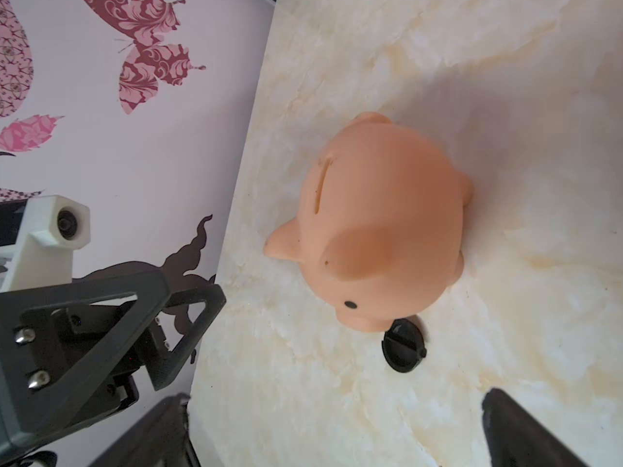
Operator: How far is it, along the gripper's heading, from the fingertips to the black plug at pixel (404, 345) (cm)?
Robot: ~11.5 cm.
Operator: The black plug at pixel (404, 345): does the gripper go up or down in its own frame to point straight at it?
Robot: Down.
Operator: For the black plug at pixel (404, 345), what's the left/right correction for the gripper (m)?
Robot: 0.050 m to the right.
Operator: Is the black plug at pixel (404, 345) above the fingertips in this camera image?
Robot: Yes.
